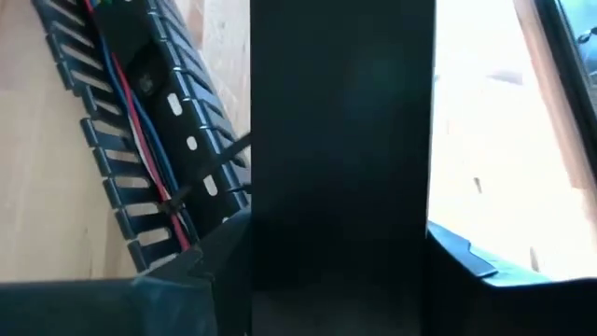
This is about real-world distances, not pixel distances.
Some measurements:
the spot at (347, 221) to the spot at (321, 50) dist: 4cm.
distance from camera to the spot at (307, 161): 8cm.
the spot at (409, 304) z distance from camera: 8cm.
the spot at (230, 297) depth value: 7cm.
